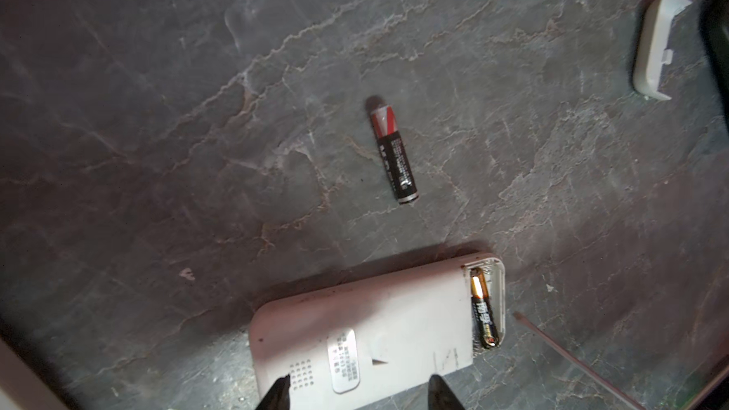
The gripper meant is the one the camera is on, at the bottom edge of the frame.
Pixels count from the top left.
In the tool frame, the battery at pixel 382,117 is offset from the fingertips by 0 in right, 3 in up and 3 in forward.
